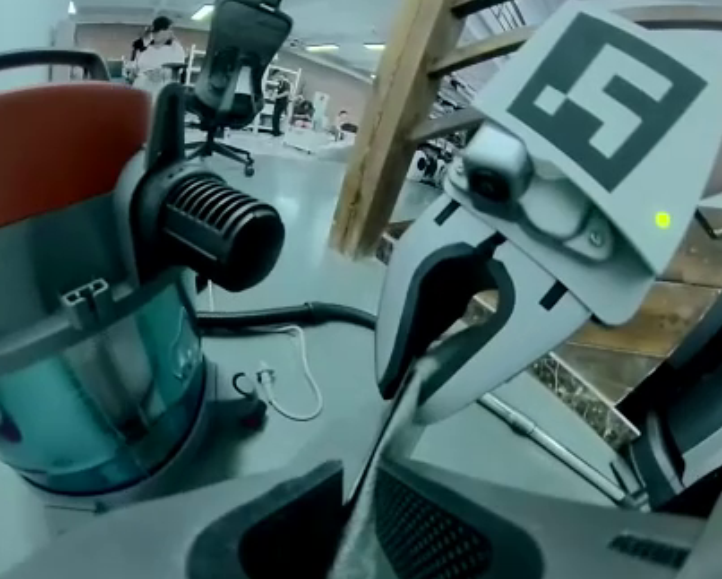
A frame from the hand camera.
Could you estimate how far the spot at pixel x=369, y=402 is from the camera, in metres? 0.500 metres.
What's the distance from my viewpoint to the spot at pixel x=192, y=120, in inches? 55.5 inches.
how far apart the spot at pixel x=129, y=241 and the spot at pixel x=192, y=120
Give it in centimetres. 187.7 centimetres.
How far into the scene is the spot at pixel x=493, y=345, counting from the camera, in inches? 4.4 inches.
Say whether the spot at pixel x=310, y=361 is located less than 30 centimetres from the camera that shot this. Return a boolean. False
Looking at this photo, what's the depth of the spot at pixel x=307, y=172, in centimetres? 213.2 centimetres.
